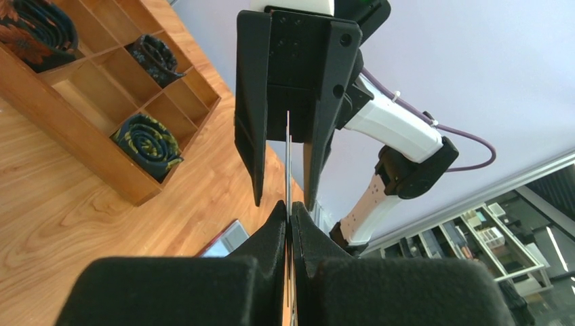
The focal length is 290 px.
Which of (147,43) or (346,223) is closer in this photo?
(147,43)

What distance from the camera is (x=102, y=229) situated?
32.4 centimetres

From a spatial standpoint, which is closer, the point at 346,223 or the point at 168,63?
the point at 168,63

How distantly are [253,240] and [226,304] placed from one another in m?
0.06

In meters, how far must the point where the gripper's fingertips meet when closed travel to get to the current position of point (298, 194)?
0.77

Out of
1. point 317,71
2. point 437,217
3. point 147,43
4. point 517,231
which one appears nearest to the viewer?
point 317,71

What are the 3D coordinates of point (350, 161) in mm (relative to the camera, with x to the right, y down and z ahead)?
(192, -16, 969)

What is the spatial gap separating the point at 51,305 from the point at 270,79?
10.65 inches

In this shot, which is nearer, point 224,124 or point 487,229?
point 224,124

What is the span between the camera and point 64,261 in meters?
0.28

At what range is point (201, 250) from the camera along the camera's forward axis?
1.432 ft

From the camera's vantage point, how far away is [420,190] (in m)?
0.49

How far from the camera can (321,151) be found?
0.19 m

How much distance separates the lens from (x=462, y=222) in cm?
473.3

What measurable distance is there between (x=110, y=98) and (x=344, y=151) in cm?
70.2

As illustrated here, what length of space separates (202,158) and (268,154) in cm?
31.0

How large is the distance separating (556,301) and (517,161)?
416.1 centimetres

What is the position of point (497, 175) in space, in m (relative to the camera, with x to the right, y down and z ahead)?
(0.657, 0.030, 0.930)

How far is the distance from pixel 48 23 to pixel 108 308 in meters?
0.40

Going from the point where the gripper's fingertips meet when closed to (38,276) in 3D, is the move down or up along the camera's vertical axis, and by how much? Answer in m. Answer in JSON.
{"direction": "down", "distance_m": 0.078}

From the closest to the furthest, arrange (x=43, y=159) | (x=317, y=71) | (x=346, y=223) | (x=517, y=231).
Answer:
1. (x=317, y=71)
2. (x=43, y=159)
3. (x=346, y=223)
4. (x=517, y=231)

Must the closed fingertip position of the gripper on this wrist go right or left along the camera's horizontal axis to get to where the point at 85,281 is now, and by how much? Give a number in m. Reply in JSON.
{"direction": "left", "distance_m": 0.023}

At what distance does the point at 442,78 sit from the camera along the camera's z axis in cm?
82.4

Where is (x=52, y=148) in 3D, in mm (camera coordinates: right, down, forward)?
(-266, -20, 320)

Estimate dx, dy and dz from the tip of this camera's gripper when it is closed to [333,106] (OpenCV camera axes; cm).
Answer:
(2.8, -5.8, 4.6)

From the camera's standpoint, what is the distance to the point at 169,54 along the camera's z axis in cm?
51.5

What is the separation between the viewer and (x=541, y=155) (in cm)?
88.4
